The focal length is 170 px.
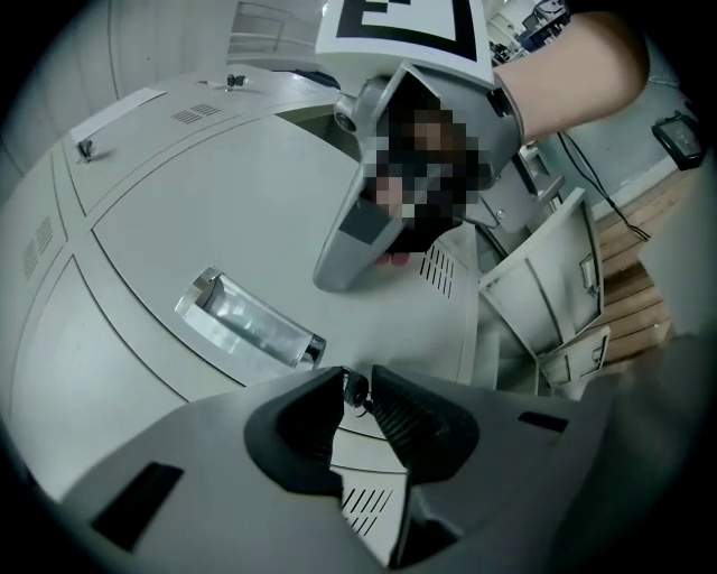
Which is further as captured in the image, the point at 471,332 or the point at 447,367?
the point at 471,332

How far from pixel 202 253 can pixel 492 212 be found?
203 mm

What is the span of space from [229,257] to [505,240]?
0.689m

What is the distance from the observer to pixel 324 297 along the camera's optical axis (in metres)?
0.138

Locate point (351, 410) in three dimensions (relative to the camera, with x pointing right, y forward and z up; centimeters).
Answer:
(-0.6, 11.7, -10.0)

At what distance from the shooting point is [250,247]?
123 millimetres

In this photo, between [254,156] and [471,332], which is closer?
[254,156]

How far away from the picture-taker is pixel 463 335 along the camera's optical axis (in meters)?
0.205

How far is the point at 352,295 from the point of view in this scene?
15.1 centimetres

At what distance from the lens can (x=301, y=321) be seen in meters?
0.124

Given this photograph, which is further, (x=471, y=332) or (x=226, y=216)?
(x=471, y=332)

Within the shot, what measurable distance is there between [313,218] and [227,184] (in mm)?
95

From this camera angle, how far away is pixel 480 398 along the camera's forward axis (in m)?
0.049

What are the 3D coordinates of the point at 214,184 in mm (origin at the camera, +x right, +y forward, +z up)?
(-140, 121, 99)

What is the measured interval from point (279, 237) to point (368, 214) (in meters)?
0.096

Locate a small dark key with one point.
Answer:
(359, 395)

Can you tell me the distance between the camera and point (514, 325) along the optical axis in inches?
12.70

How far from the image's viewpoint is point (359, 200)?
7.1 centimetres
